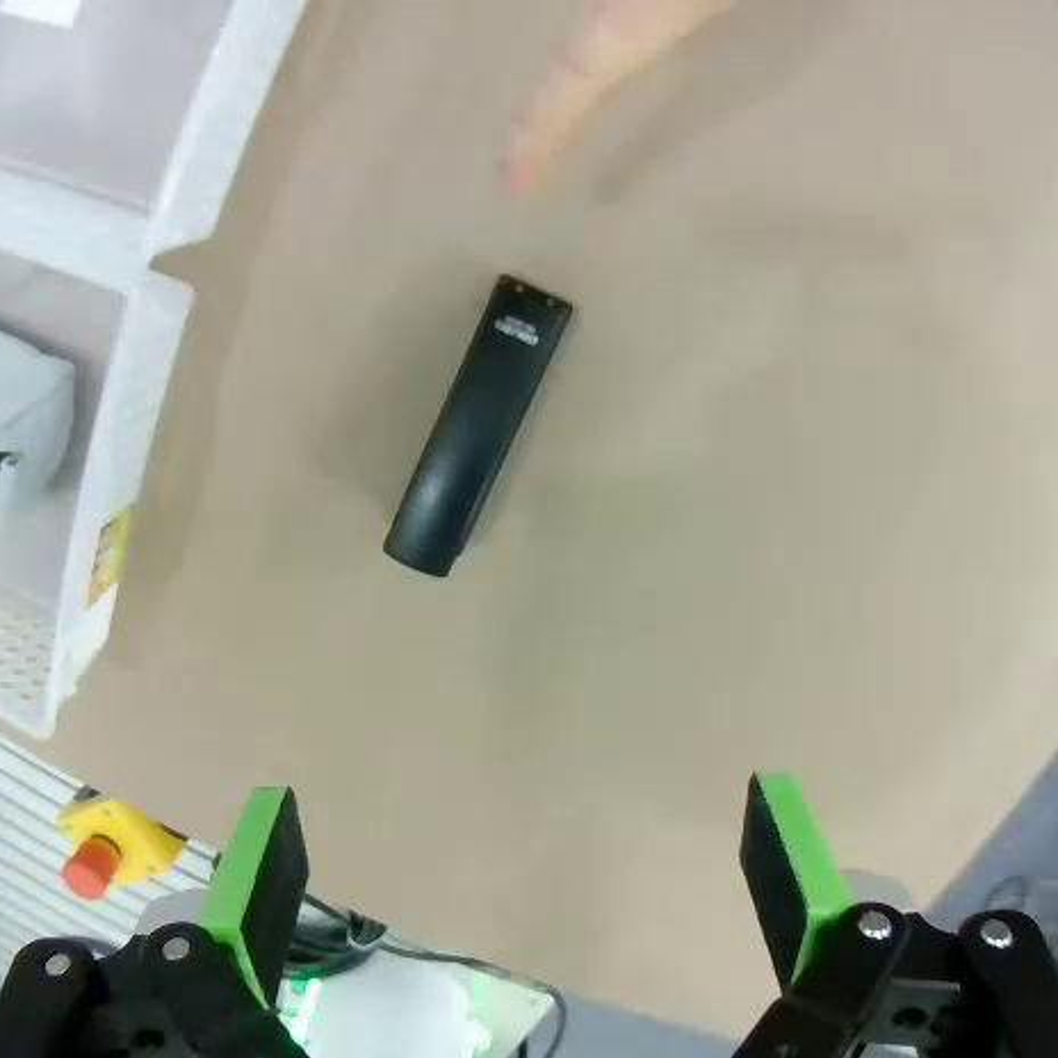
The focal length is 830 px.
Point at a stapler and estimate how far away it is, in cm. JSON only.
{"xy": [477, 427], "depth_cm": 29.6}
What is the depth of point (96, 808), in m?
0.541
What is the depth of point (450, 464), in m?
0.298
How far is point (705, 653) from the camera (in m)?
0.372
